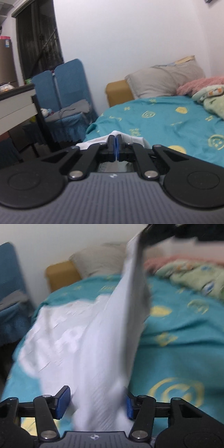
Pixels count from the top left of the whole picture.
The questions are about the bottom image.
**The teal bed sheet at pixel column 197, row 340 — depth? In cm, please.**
Roughly 29.2 cm

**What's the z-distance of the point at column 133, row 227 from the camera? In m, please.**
Roughly 1.083 m

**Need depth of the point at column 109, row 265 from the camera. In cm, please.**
Roughly 96.6 cm

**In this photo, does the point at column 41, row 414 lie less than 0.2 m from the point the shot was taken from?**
Yes

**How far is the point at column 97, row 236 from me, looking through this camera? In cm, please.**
Roughly 106.8 cm

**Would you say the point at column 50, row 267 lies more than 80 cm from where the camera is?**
Yes

